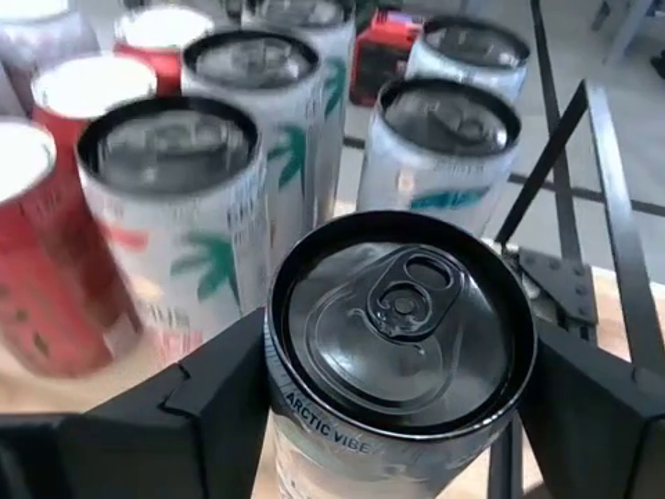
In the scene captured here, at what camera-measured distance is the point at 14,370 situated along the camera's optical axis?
259 millimetres

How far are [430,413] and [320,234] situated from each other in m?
0.04

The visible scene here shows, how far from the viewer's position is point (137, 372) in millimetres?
261

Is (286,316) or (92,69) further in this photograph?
(92,69)

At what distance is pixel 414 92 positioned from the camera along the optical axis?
0.585 feet

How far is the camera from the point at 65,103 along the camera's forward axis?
21.2 cm

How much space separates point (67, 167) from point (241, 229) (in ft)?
0.29

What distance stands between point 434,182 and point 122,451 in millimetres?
133

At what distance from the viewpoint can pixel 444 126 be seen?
164mm

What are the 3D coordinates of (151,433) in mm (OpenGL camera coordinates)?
(-21, -21, -53)

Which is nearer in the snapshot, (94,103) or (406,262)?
(406,262)

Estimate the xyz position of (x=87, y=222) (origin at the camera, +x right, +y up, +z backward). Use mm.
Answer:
(-106, 12, -199)

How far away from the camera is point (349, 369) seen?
0.08m

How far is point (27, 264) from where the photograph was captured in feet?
0.60

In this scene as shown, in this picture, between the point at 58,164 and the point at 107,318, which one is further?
the point at 107,318

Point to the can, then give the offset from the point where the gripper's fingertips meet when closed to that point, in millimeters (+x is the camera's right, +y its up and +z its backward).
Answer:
(389, 363), offset (-4, -2, 26)

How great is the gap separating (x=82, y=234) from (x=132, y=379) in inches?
3.91

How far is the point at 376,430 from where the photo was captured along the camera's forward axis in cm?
7.3
